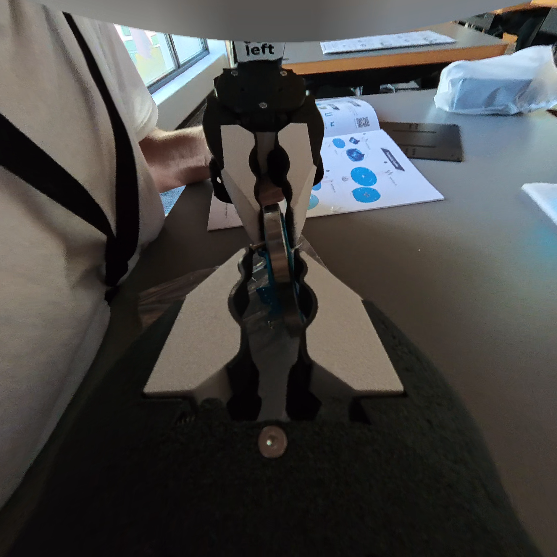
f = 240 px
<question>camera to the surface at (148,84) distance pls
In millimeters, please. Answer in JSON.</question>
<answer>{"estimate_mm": 2484}</answer>
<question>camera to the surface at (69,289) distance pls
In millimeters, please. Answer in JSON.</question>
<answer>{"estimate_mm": 177}</answer>
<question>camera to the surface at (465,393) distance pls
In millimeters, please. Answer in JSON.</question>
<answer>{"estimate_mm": 157}</answer>
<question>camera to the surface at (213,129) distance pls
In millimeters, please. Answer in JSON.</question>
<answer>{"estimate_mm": 178}</answer>
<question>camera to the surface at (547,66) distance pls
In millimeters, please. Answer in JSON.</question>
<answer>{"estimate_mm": 374}</answer>
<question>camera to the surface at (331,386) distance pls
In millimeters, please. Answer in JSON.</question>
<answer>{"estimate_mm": 67}</answer>
